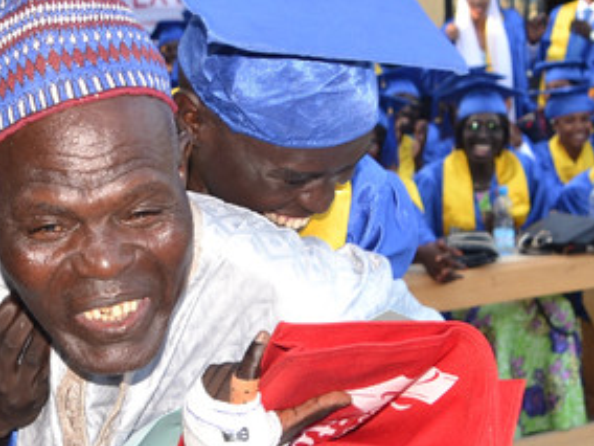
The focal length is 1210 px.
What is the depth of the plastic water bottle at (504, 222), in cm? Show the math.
Edge pixels: (495, 190), (508, 256)
Physical size ≈ 31.4 cm
Size in the image = √((508 − 495)² + (256 − 190)²) = 67 px
Depth = focal length × physical size / size in the image = 1210 × 31.4 / 67 = 567.1 cm
